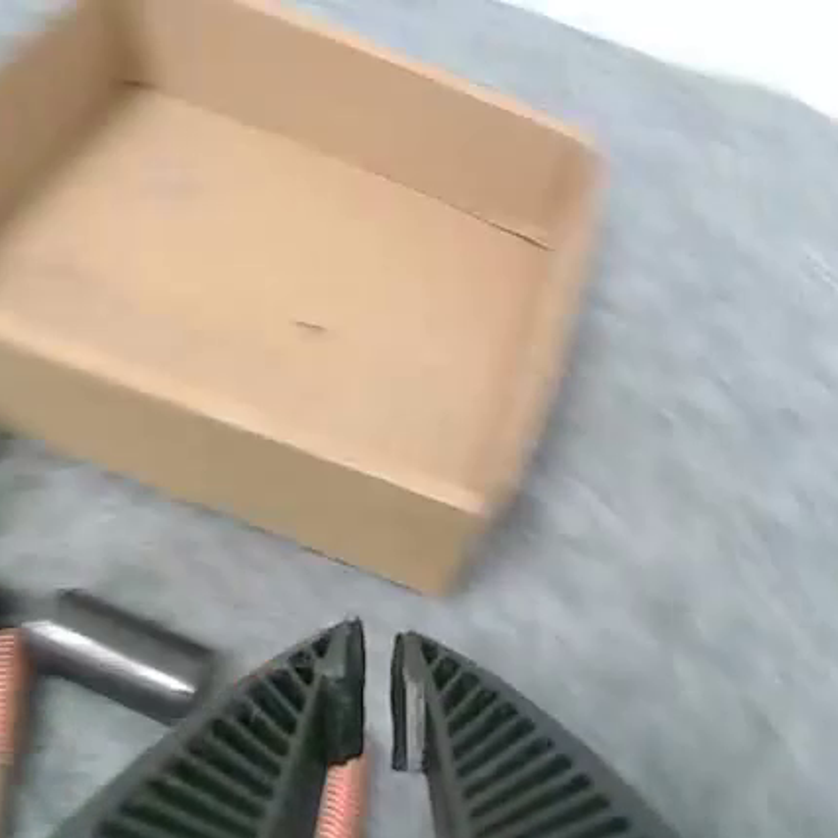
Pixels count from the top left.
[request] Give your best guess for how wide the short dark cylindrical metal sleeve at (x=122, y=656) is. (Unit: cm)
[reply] 1.7 centimetres
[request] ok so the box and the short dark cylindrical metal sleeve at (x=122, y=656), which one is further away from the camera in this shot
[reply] the box
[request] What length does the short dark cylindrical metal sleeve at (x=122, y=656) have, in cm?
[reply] 3.9 centimetres
